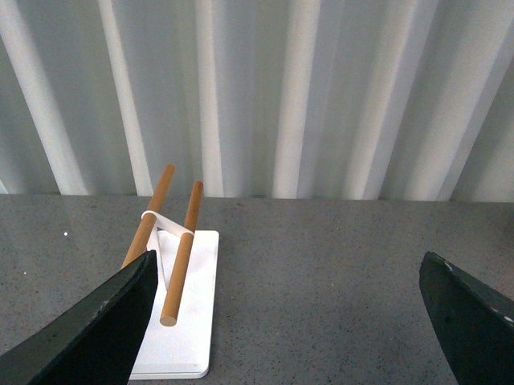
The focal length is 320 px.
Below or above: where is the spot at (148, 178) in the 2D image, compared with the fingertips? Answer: above
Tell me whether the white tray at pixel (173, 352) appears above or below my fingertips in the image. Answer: below
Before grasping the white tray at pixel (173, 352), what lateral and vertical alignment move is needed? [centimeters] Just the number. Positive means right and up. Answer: (-10.5, -27.2)
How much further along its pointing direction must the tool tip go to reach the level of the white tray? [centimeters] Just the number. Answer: 15.3
